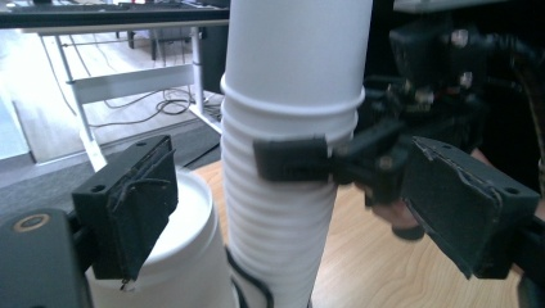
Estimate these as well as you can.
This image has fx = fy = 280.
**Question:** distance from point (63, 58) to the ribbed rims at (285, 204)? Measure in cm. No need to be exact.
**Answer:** ~165cm

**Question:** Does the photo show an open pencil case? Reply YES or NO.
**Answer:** NO

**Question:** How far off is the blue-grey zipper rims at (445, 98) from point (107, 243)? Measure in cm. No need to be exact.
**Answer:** not in the image

